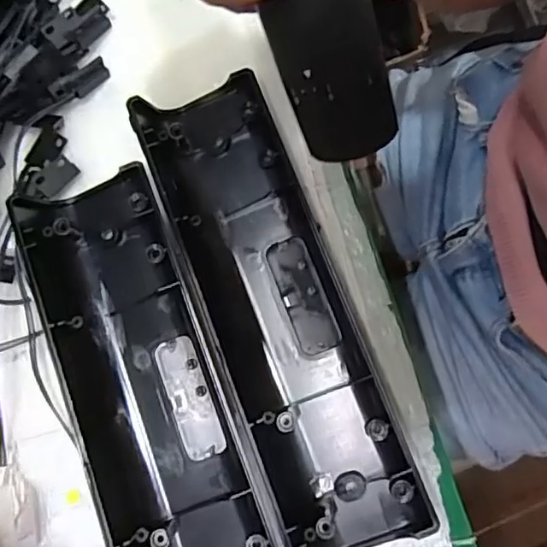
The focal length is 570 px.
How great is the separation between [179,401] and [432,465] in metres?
0.134

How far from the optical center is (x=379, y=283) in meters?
0.311

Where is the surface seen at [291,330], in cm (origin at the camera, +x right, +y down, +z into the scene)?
(1.0, 2.9, 30.0)

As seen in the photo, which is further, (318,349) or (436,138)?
(436,138)

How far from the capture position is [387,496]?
0.922ft

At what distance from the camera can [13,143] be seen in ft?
1.056

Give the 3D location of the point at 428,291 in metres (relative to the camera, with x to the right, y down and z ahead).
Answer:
(0.133, 0.014, 0.486)

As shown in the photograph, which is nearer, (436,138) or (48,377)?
(48,377)

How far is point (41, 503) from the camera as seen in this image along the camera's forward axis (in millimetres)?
301

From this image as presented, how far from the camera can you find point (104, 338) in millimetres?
307

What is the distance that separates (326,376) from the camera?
0.294 metres

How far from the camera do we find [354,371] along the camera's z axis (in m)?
0.293

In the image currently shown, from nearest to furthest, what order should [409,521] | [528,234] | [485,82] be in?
[409,521]
[528,234]
[485,82]

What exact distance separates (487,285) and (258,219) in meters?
0.214

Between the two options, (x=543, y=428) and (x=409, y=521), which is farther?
(x=543, y=428)

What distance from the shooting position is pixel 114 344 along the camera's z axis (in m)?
0.304

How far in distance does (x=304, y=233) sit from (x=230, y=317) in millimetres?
105

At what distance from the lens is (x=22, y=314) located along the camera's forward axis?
0.305 m

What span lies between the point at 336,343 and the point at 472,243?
0.602 ft

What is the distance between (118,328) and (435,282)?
0.921ft

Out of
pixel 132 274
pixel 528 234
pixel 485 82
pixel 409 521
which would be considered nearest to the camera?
pixel 409 521

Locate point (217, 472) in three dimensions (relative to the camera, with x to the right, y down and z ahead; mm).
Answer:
(-28, 98, 291)

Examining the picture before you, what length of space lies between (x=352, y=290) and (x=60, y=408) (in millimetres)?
164
